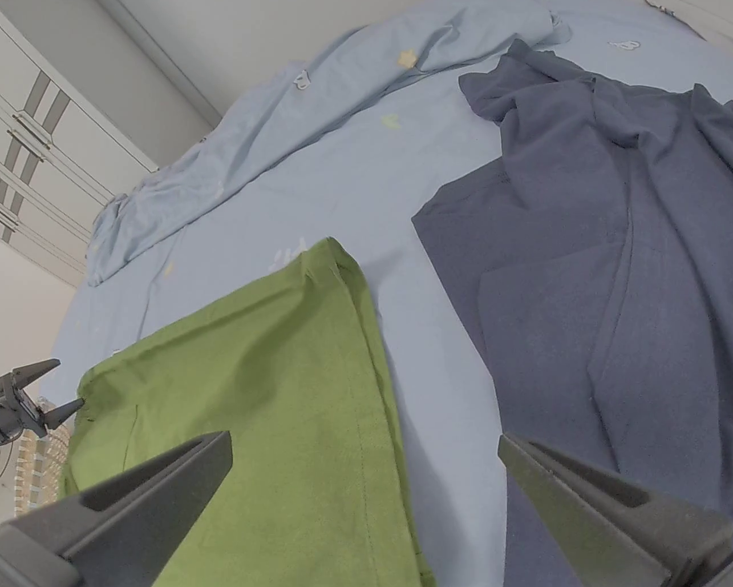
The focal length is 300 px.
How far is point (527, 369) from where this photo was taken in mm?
153

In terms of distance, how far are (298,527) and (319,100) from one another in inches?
21.04

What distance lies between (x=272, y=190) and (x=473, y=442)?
404mm

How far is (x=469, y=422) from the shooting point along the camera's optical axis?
159mm

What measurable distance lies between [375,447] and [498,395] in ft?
0.26

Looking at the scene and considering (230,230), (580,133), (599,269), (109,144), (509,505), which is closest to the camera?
(509,505)

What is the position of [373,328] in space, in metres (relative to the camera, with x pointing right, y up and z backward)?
(0.005, -0.025, -0.212)

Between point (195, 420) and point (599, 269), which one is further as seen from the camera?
point (195, 420)

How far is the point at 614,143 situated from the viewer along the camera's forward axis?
0.18 m

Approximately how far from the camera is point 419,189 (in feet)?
0.90

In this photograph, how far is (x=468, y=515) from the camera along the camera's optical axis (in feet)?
0.43

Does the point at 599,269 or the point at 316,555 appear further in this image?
the point at 599,269

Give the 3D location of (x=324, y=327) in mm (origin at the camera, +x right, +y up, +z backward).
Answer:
(-32, -26, -222)

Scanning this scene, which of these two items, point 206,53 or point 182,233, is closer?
point 182,233

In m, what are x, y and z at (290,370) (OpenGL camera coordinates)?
(-0.058, -0.059, -0.217)

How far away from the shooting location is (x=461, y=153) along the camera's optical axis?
273mm

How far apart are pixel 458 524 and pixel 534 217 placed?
0.20 metres

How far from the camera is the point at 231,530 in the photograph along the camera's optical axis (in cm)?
15.8

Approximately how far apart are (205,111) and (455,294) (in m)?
1.67

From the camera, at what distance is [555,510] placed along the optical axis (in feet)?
0.19

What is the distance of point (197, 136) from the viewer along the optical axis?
121.3 centimetres

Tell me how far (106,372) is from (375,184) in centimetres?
38.3

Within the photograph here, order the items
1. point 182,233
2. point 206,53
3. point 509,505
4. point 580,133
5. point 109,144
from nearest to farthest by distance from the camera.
point 509,505, point 580,133, point 182,233, point 109,144, point 206,53
